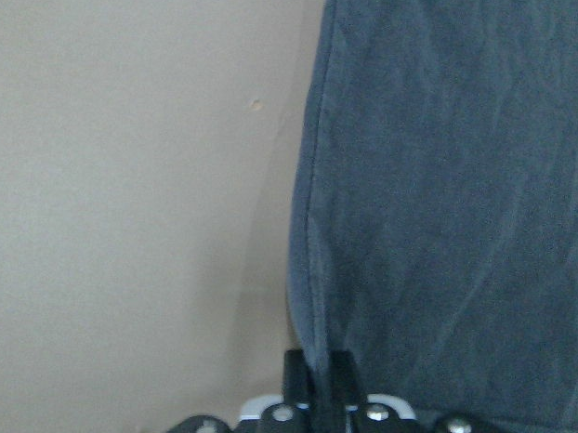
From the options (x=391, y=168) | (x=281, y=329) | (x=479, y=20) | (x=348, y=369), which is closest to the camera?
(x=348, y=369)

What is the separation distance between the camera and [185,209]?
15.6 cm

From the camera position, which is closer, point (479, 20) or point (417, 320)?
point (417, 320)

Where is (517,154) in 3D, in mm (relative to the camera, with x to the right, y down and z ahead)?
(106, -29, 202)

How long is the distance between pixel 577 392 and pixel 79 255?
0.21 m

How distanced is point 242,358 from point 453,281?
9.3cm

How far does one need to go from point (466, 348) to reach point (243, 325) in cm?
9.5

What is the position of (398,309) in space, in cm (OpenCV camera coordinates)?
(4.5, 3.8, 17.7)

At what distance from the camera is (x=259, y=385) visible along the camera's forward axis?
0.16 m

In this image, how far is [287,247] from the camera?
16.5cm

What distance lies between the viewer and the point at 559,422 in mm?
182

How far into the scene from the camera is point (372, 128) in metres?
0.18

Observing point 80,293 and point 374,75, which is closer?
point 80,293

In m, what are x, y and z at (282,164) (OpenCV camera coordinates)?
(-0.002, -0.020, 0.168)

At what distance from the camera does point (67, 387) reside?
0.465 ft

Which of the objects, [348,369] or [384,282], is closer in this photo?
[348,369]

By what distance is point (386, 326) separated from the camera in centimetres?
17.5

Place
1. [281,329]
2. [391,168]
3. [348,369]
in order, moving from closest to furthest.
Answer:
[348,369] < [281,329] < [391,168]

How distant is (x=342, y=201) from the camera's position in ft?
0.58

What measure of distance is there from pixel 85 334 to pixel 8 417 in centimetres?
3.4

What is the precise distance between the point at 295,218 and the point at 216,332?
5.1 cm

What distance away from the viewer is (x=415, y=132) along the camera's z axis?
0.625 feet

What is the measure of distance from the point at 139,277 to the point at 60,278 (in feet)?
0.08
